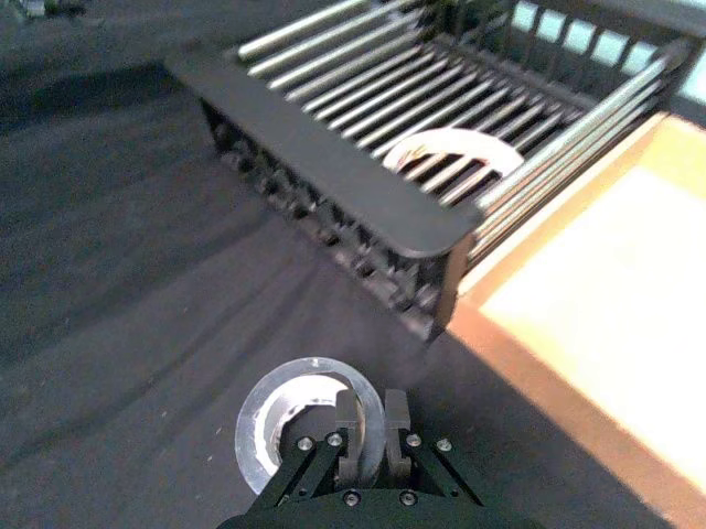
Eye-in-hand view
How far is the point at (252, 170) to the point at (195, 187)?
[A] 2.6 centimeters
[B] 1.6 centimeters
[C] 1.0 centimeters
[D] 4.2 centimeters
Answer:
D
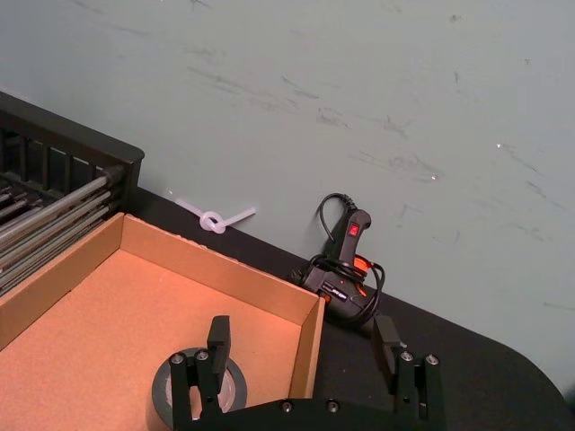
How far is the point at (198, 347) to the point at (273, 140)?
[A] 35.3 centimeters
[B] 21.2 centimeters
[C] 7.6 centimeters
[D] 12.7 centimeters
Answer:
B
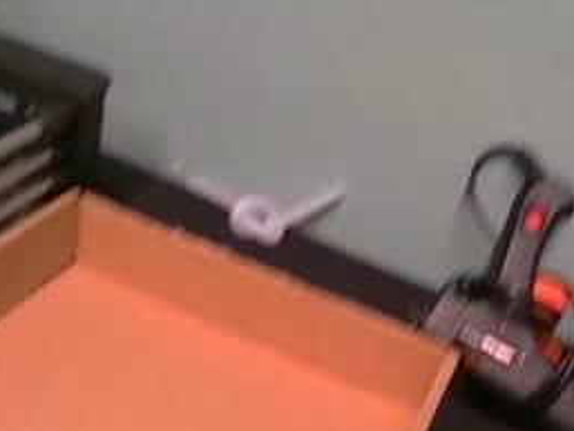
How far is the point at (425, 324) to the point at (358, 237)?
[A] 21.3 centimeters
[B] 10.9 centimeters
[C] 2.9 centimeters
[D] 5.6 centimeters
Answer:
B
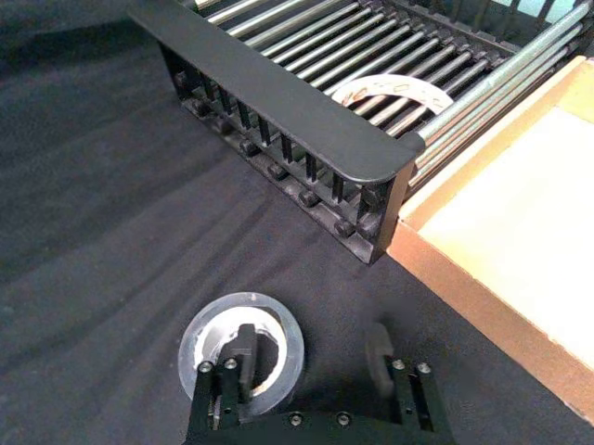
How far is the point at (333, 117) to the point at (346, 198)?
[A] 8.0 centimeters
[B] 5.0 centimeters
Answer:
A
